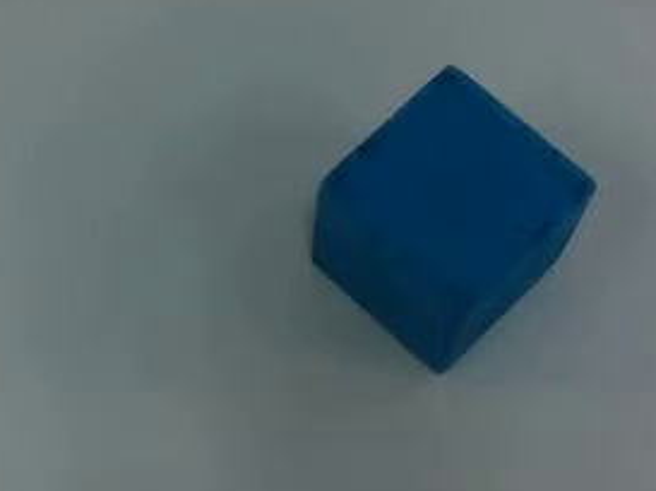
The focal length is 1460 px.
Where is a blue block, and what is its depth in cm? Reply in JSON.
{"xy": [448, 215], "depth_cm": 35.2}
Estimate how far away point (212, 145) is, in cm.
41.8
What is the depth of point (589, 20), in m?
0.427
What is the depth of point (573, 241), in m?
0.403
